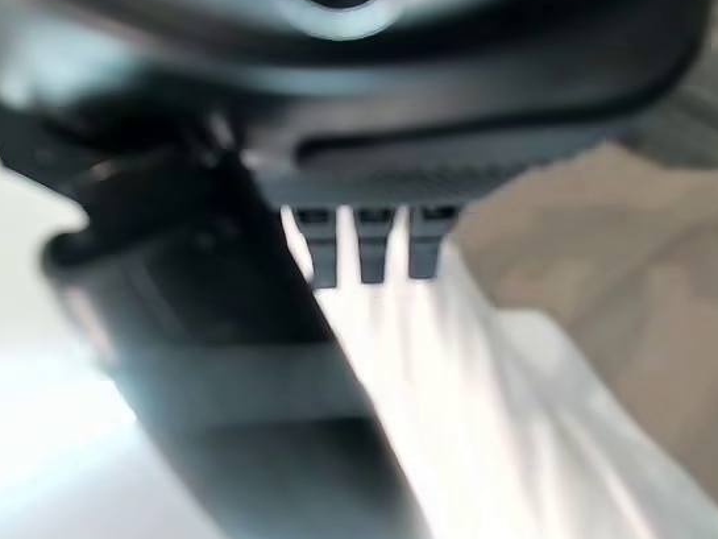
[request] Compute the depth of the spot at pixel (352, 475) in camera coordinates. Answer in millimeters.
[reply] Around 75 millimeters.
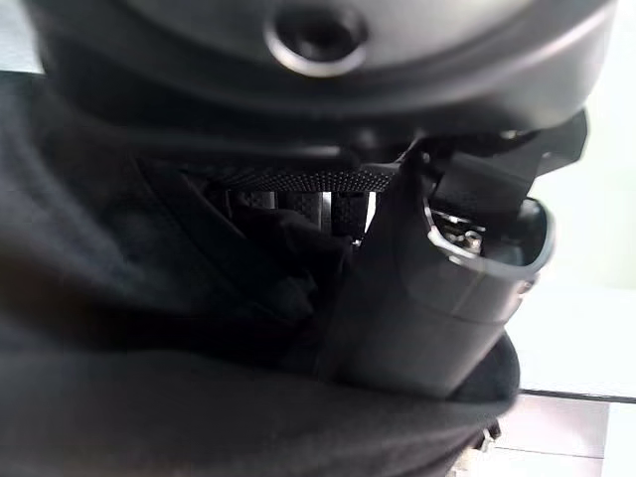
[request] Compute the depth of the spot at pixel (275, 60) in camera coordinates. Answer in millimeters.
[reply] Around 44 millimeters.
